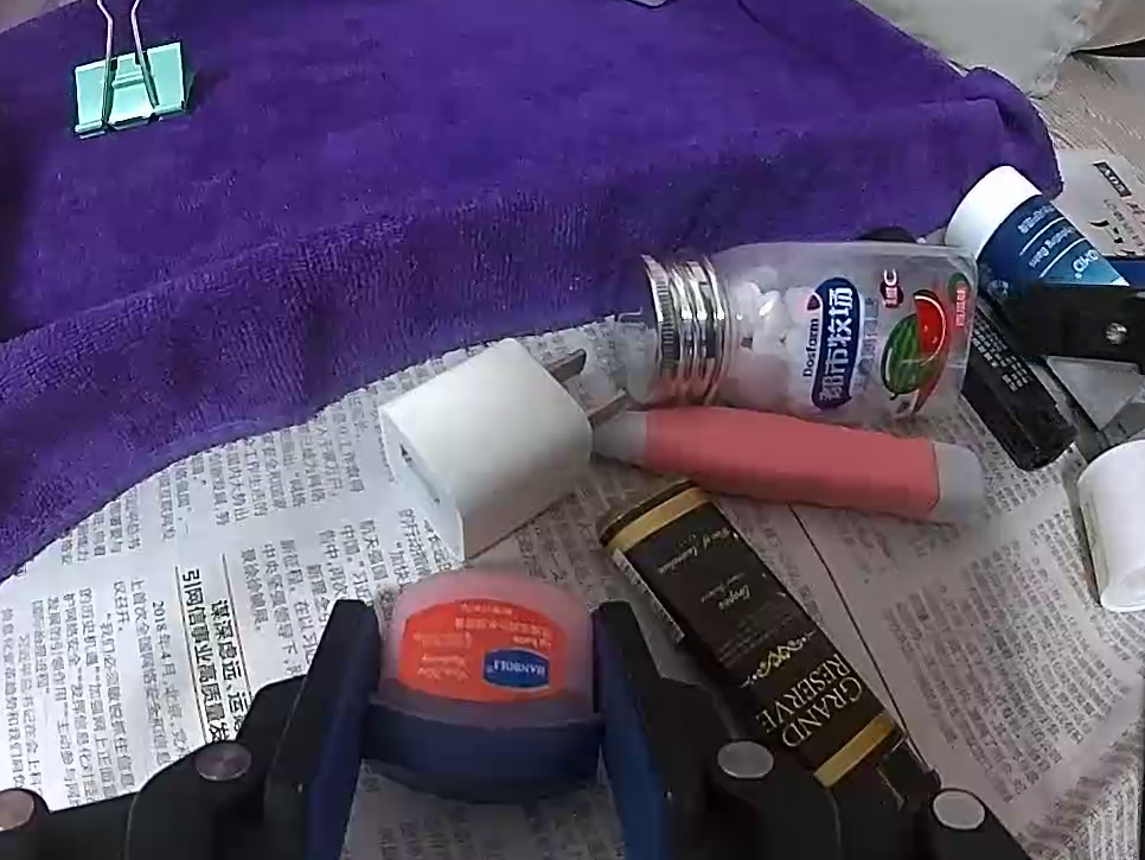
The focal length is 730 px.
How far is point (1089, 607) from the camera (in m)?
0.124
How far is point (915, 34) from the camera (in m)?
0.282
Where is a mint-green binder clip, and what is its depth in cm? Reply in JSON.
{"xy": [133, 89], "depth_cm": 20.8}
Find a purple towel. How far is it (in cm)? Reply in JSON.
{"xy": [435, 142], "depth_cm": 20.2}
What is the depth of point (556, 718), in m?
0.098
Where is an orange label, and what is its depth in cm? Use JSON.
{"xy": [468, 651], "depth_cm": 10.4}
